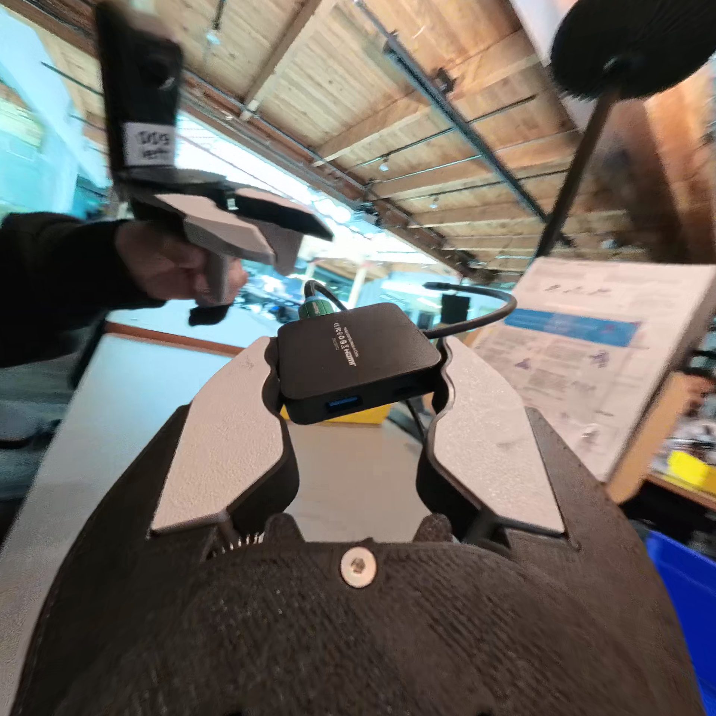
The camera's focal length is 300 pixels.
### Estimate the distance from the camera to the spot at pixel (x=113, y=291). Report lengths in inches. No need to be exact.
Roughly 10 in from the viewpoint.

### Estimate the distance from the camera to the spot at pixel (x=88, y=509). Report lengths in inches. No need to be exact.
Roughly 10 in from the viewpoint.

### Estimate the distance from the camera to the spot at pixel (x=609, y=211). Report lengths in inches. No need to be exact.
Roughly 150 in from the viewpoint.

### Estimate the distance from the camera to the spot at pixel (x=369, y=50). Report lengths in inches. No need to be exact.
Roughly 117 in from the viewpoint.

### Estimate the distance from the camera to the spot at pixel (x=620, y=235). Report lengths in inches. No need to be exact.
Roughly 182 in from the viewpoint.

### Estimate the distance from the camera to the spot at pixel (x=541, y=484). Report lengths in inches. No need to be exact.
Roughly 3 in from the viewpoint.

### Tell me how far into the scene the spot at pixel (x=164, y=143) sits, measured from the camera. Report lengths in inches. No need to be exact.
About 9 in.

